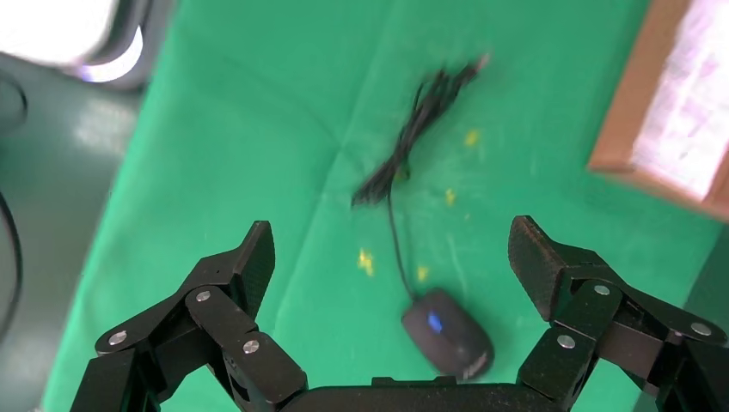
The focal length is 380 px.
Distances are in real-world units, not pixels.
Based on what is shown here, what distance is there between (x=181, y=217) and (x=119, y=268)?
0.062 metres

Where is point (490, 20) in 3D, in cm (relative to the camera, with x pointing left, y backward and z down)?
(-10.7, -32.3, -16.5)

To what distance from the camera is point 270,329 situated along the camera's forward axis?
32.5 cm

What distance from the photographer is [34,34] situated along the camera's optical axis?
0.858 feet

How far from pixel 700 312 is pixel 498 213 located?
0.294 metres

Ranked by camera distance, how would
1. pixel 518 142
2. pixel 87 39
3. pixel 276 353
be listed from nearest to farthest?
1. pixel 276 353
2. pixel 87 39
3. pixel 518 142

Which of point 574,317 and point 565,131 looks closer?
point 574,317

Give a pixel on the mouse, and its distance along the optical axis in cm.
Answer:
(447, 333), 32.6 cm

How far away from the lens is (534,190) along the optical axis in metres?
0.359

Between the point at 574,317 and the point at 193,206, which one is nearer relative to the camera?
the point at 574,317

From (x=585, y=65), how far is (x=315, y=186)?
0.276 metres

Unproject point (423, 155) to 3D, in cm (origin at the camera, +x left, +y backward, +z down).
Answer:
(-4.9, -32.9, -4.8)

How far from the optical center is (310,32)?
0.294 metres

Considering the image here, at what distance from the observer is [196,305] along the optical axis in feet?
0.316

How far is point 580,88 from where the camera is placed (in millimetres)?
352

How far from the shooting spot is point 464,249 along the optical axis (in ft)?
1.157

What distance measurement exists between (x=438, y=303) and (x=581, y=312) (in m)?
0.251

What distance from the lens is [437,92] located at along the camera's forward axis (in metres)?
0.322
